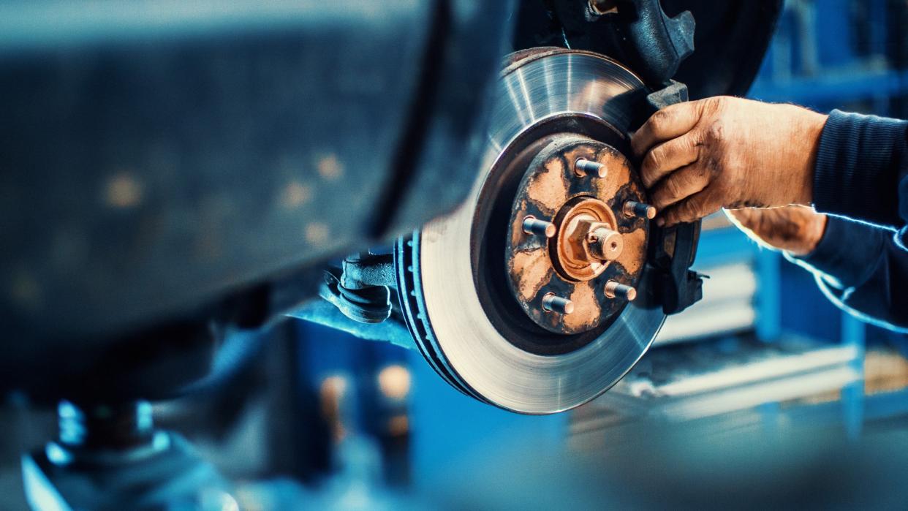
<question>Give me the depth of the wheel hub center @ x=574, y=233. Measure in metres. Leave out the unit.</question>
<answer>1.025</answer>
<question>Of the two, the spot at x=109, y=17 and the brake rotor @ x=541, y=245, which is closest to the camera?</question>
<answer>spot at x=109, y=17</answer>
<question>How far is the brake rotor @ x=541, y=245 to the wheel hub center @ x=574, y=233 (metres)? Leave out the unit.</question>
<answer>0.028</answer>
<question>Find the depth of the spot at x=650, y=24. Measure in metres. Leave out the unit.</question>
<answer>1.075</answer>
<question>depth of the spot at x=465, y=29
Measure in metres. Leave out the unit.</question>
<answer>0.708</answer>
<question>Along the viewing direction, how far away is the spot at x=188, y=335 (metres)? Leave out the unit.</question>
<answer>0.708</answer>
